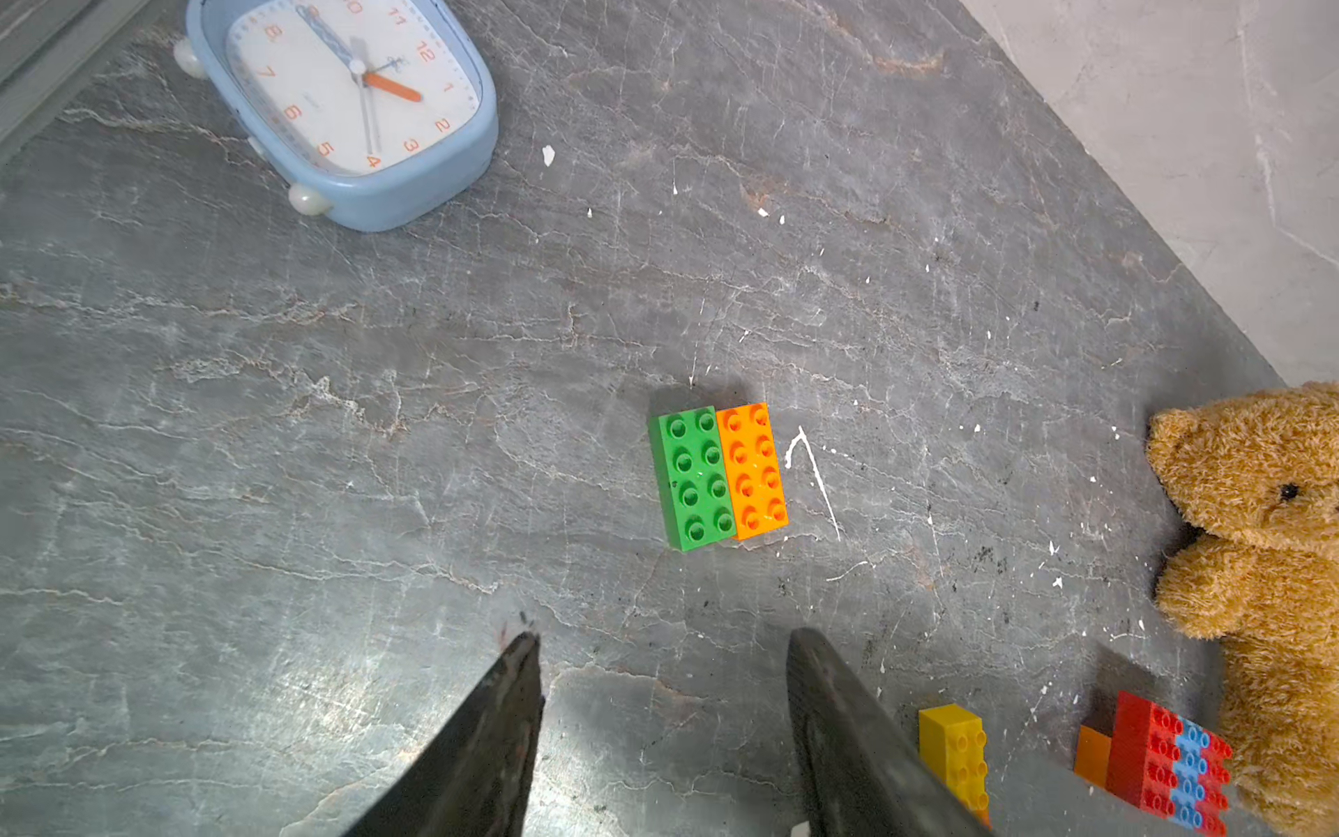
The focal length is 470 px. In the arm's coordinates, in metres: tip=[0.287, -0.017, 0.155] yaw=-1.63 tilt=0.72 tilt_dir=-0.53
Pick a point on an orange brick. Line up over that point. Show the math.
Orange brick: pixel (746, 423)
Where the gripper would land: (559, 556)
Error right in the picture ≈ 0.092 m
Error up in the picture ≈ 0.063 m
Picture right, in the arm's axes = (cos(yaw), sin(yaw)) = (cos(-1.63), sin(-1.63)) = (-0.059, -0.998)
Picture up, in the arm's axes = (-sin(yaw), cos(yaw)) = (0.998, -0.059)
Move = error right × picture right + error up × picture up = 0.092 × (-0.059, -0.998) + 0.063 × (0.998, -0.059) = (0.057, -0.096) m
Goal = tip + move = (0.287, -0.017) + (0.057, -0.096) = (0.344, -0.113) m
Distance to move = √(0.057² + (-0.096)²) = 0.112 m
Already lined up (within 0.02 m)? 0.112 ≥ 0.02, so no
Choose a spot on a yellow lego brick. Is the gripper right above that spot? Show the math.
Yellow lego brick: pixel (950, 727)
Where the gripper would land: (559, 556)
Error right in the picture ≈ 0.230 m
Error up in the picture ≈ -0.102 m
Picture right, in the arm's axes = (cos(yaw), sin(yaw)) = (cos(-1.63), sin(-1.63)) = (-0.059, -0.998)
Picture up, in the arm's axes = (-sin(yaw), cos(yaw)) = (0.998, -0.059)
Move = error right × picture right + error up × picture up = 0.230 × (-0.059, -0.998) + (-0.102) × (0.998, -0.059) = (-0.115, -0.224) m
Goal = tip + move = (0.287, -0.017) + (-0.115, -0.224) = (0.172, -0.241) m
Distance to move = √((-0.115)² + (-0.224)²) = 0.252 m
Lined up (within 0.02 m)? 0.252 ≥ 0.02, so no
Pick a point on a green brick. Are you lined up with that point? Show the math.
Green brick: pixel (685, 437)
Where the gripper would land: (559, 556)
Error right in the picture ≈ 0.058 m
Error up in the picture ≈ 0.054 m
Picture right, in the arm's axes = (cos(yaw), sin(yaw)) = (cos(-1.63), sin(-1.63)) = (-0.059, -0.998)
Picture up, in the arm's axes = (-sin(yaw), cos(yaw)) = (0.998, -0.059)
Move = error right × picture right + error up × picture up = 0.058 × (-0.059, -0.998) + 0.054 × (0.998, -0.059) = (0.050, -0.061) m
Goal = tip + move = (0.287, -0.017) + (0.050, -0.061) = (0.337, -0.078) m
Distance to move = √(0.050² + (-0.061)²) = 0.079 m
Lined up (within 0.02 m)? 0.079 ≥ 0.02, so no
